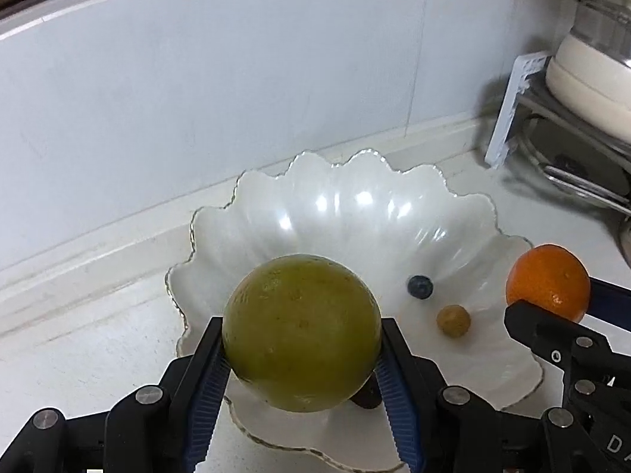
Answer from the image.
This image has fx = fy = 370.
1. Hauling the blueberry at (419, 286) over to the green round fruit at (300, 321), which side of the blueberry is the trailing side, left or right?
right
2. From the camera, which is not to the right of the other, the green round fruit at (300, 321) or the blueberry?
the green round fruit
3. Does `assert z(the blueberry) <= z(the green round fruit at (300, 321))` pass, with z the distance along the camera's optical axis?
no
